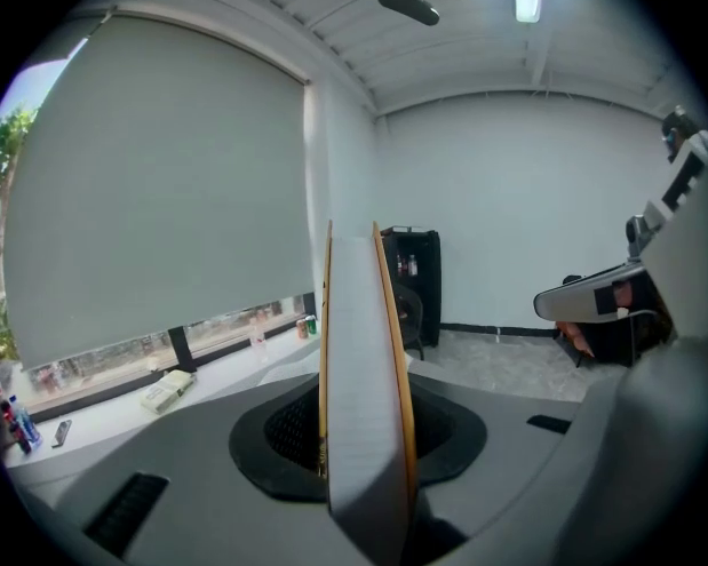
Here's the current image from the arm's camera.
**Question:** Estimate the camera's range to the surface at column 301, row 170. No need to be exact. Don't use digits.
**Answer:** one hundred ten centimetres

**Question:** Depth estimate for the surface at column 355, row 142, please. No need to be exact. Don't use digits.
**Answer:** one hundred thirty-eight centimetres

**Question:** Depth reading at the surface at column 279, row 368? No need to be exact. Don't use digits.
**Answer:** sixty-six centimetres

**Question:** Can you tell how far the surface at column 411, row 144 is from the camera? No need to be exact. Don't use digits.
**Answer:** one hundred sixty-eight centimetres

**Question:** Tell me the distance from the viewpoint to the surface at column 320, row 135. No need to be exact. Don't use digits.
**Answer:** one hundred six centimetres

**Question:** Where along the depth axis is the surface at column 397, row 216, counting from the camera? No need to be exact. Don't use digits.
**Answer:** one hundred ninety-three centimetres

**Question:** How much distance separates the camera from the surface at column 302, row 151? No need to be exact. Don't use digits.
**Answer:** one hundred nine centimetres

